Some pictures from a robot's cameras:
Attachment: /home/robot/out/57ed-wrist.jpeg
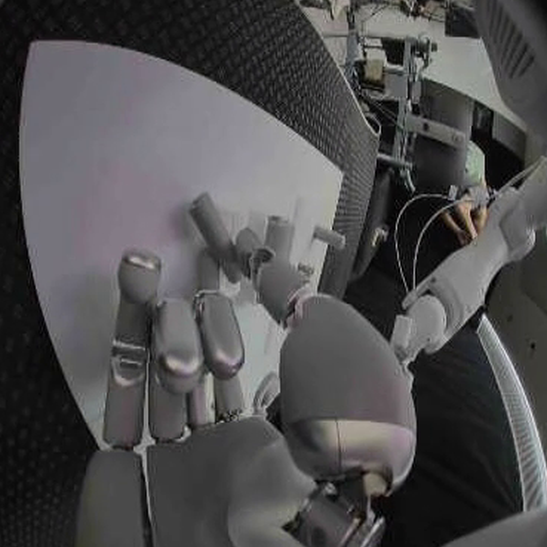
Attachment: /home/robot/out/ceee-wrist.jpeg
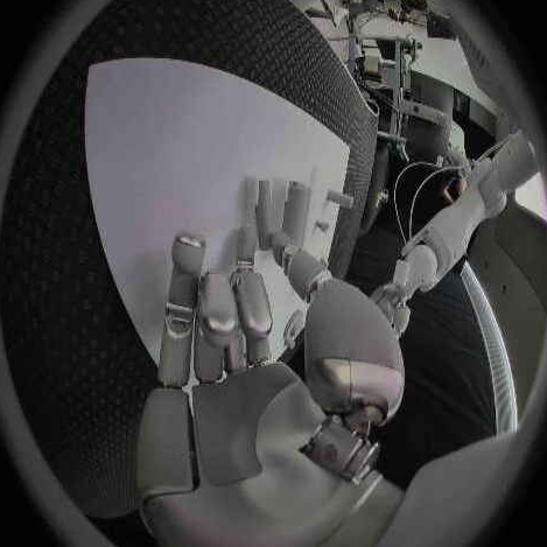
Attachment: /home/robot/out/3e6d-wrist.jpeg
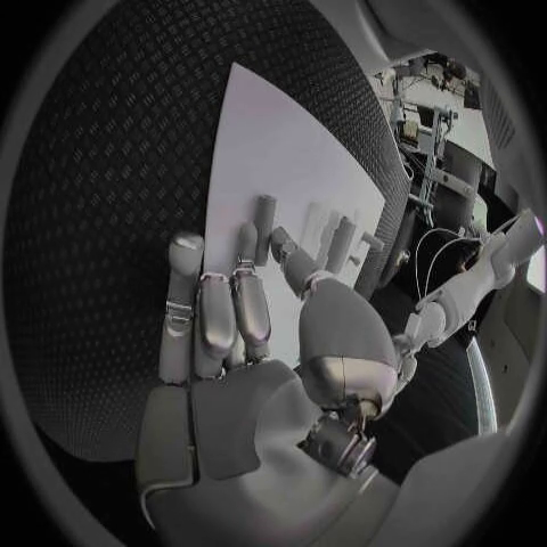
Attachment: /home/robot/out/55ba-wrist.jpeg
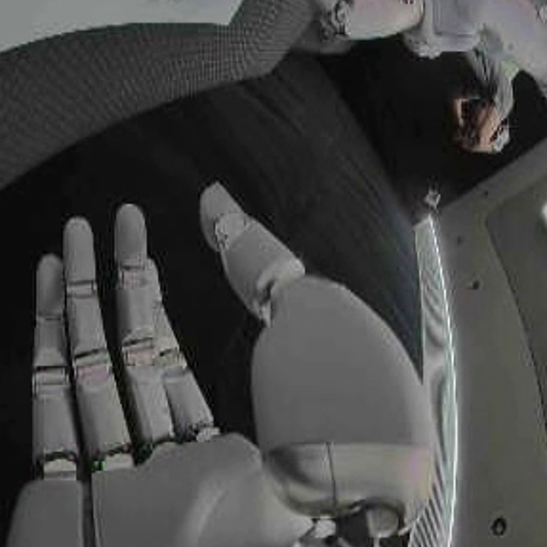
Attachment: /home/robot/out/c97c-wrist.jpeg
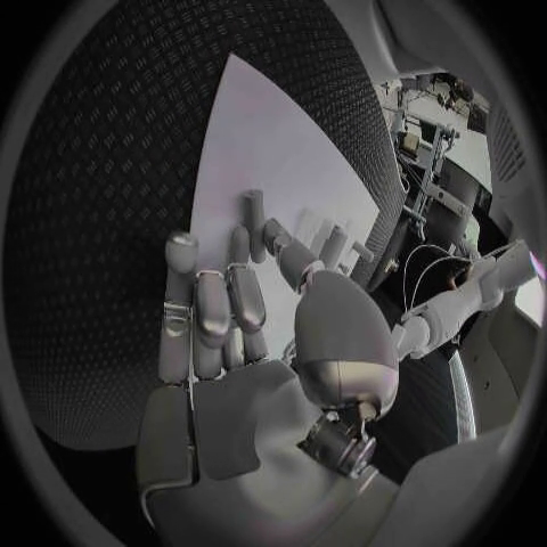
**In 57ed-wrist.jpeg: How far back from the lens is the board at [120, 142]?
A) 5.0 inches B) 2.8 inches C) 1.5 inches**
B

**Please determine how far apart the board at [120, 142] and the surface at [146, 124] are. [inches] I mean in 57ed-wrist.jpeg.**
0.6 inches

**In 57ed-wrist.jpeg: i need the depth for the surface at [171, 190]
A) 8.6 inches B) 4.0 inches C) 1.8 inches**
B

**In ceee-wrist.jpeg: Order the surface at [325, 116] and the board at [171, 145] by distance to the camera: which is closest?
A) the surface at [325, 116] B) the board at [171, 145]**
B

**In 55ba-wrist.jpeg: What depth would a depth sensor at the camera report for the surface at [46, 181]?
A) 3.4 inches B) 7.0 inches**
B

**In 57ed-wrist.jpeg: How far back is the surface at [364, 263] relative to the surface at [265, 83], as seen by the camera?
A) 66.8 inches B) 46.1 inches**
B

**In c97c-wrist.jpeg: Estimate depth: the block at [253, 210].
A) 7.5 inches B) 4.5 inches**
B

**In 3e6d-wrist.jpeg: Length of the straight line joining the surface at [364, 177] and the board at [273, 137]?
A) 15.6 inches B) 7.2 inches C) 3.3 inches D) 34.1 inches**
B

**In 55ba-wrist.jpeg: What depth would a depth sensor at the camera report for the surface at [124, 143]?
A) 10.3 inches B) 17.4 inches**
A

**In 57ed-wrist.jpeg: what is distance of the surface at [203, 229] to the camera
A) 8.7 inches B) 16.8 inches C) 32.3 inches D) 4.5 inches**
D

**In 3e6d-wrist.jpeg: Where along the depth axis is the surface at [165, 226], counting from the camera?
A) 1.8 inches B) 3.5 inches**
B

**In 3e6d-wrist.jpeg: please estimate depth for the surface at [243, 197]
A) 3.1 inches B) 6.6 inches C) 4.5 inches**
C

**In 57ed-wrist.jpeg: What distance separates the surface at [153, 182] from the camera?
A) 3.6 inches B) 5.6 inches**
A

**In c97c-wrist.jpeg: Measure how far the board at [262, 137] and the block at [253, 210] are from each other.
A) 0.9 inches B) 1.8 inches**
B

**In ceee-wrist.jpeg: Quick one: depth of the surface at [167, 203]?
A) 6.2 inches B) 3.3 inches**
B

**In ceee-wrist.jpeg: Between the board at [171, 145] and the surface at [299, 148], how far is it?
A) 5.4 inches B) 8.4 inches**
A

